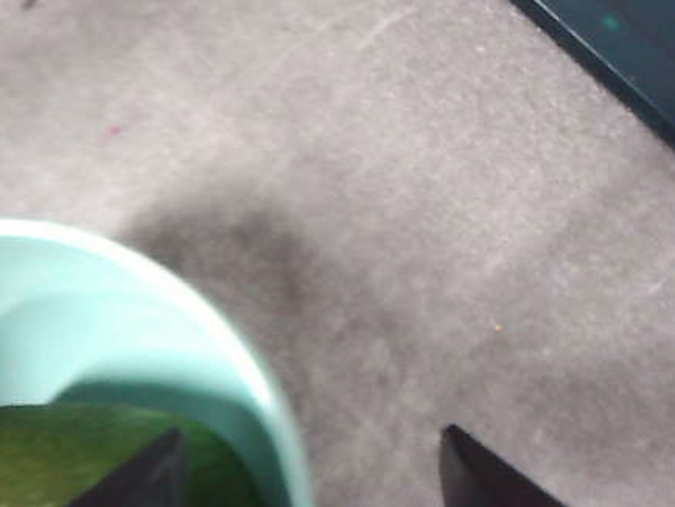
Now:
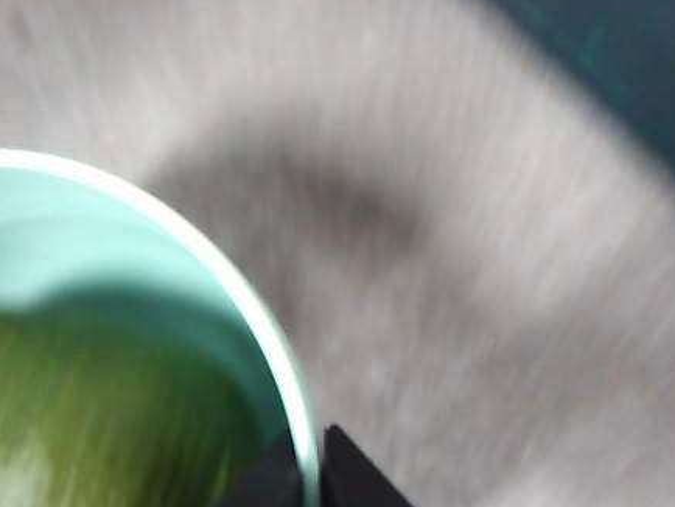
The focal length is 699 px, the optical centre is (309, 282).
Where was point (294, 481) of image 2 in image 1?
on the gripper
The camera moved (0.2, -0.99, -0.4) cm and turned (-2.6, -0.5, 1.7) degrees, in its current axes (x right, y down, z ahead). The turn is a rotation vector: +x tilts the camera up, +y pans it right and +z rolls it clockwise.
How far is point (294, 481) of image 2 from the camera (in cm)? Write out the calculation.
In image 1: it moves with the camera, so can't triangulate
Depth by eye ≈ 10.1 cm
